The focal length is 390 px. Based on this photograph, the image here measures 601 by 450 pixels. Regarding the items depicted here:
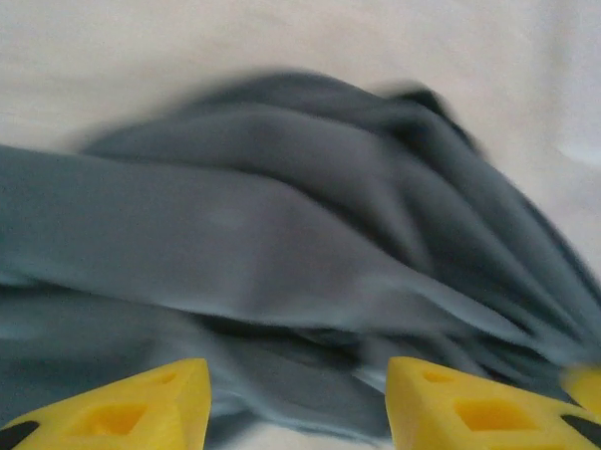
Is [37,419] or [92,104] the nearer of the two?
[37,419]

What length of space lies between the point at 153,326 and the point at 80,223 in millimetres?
55

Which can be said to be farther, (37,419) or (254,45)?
(254,45)

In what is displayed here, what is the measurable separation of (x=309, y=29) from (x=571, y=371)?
0.258m

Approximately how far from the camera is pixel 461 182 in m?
0.212

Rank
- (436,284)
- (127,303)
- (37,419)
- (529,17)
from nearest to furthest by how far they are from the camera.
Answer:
(37,419) → (127,303) → (436,284) → (529,17)

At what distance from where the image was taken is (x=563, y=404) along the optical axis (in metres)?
0.068

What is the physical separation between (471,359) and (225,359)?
0.135 meters

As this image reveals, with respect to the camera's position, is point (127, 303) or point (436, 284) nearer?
point (127, 303)

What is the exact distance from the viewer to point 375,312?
0.637 ft

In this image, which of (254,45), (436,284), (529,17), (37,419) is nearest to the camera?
(37,419)

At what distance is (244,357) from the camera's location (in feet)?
0.662

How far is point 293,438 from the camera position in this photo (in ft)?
0.904

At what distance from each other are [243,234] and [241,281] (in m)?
0.022

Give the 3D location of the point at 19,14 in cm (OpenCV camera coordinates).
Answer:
(-12.9, -9.7, 17.8)

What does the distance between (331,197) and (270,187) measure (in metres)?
0.033

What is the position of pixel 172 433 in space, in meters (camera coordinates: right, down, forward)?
(-0.022, 0.037, 0.067)

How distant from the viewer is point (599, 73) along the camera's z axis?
41.1cm

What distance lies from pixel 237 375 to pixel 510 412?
0.151 meters

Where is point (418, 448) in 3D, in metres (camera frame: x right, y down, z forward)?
(0.022, 0.042, 0.072)

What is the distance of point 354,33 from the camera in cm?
28.6

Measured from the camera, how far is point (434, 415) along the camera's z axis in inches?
2.52

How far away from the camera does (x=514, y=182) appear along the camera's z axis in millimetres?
416
